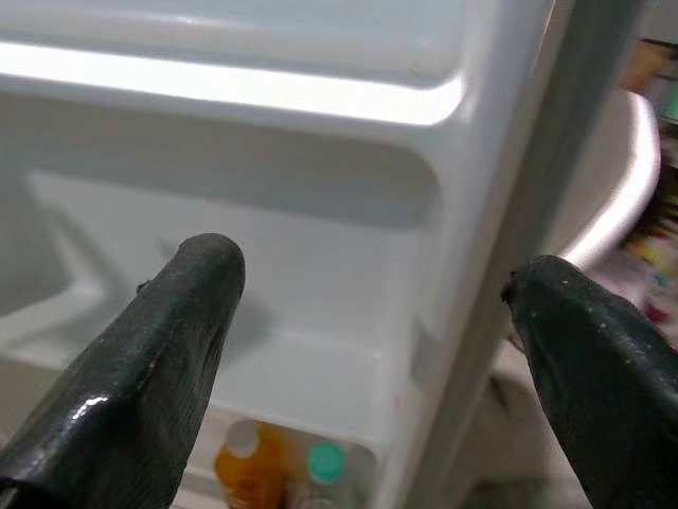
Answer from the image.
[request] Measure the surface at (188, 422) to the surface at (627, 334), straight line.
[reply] Close to 7.4 cm.
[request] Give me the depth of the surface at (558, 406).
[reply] Looks like 8.1 cm.
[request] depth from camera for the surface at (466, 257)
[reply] It's 15.8 cm away.
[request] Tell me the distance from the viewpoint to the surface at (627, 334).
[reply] Its depth is about 6.8 cm.
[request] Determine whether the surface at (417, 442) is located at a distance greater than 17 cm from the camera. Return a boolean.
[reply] True
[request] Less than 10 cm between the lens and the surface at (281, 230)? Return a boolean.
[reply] False
